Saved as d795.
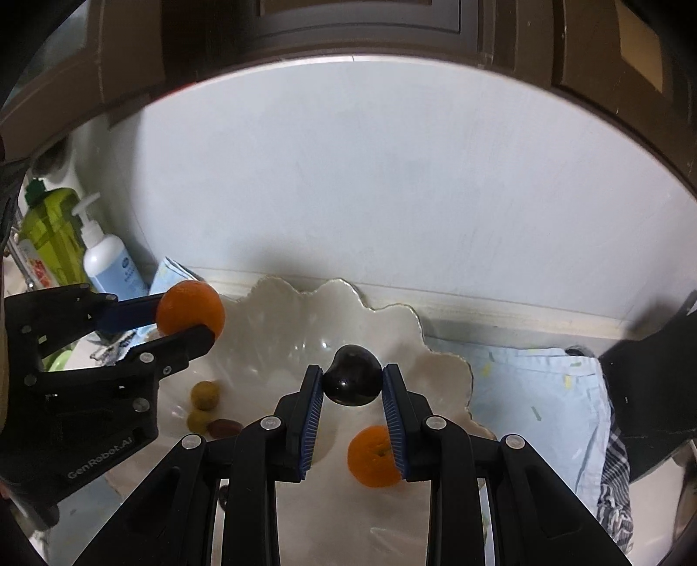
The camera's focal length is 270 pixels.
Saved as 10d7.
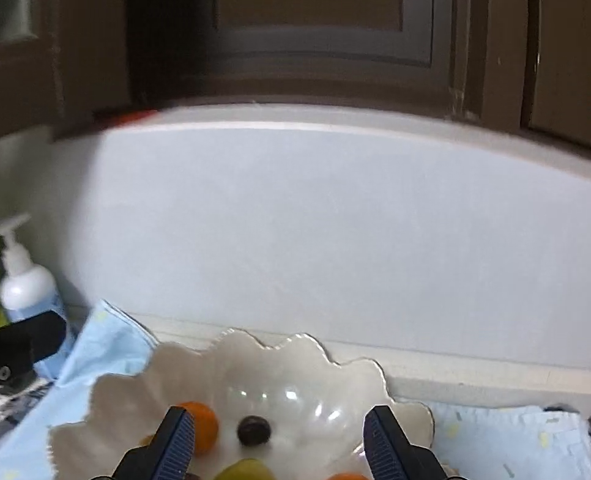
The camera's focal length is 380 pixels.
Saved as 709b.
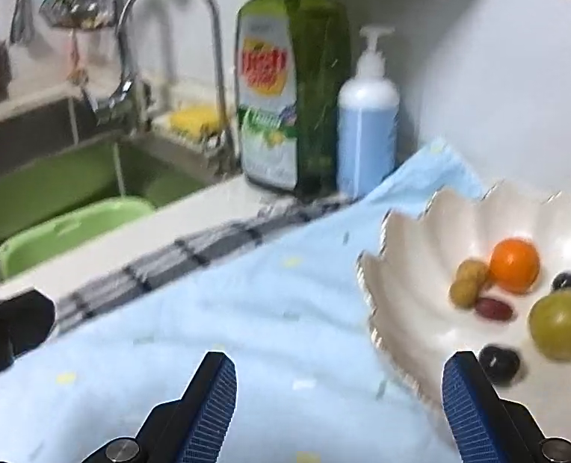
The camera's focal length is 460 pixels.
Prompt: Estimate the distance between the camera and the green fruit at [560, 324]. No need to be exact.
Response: About 10 inches

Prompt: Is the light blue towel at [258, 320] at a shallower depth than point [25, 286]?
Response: Yes

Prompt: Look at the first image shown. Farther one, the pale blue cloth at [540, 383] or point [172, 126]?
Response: The pale blue cloth at [540, 383]

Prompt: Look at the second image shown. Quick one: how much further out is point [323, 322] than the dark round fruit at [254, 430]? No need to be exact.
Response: About 2 inches

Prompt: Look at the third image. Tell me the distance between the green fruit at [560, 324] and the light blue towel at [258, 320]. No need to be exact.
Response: About 8 inches

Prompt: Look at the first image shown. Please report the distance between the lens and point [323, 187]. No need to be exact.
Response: About 7 inches

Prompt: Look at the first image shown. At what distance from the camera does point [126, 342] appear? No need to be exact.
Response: About 10 inches

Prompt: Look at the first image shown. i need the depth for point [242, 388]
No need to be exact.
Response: About 9 inches

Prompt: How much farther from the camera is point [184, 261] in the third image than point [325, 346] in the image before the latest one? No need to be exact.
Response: 3 inches

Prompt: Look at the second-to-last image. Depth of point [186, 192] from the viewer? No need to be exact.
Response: About 11 inches

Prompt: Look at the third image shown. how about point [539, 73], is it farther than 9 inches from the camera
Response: Yes

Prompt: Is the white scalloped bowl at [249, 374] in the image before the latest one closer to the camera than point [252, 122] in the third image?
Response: Yes

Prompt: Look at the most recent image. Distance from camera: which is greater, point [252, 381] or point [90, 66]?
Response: Point [90, 66]

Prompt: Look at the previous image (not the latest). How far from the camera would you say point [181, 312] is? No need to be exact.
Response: About 14 inches

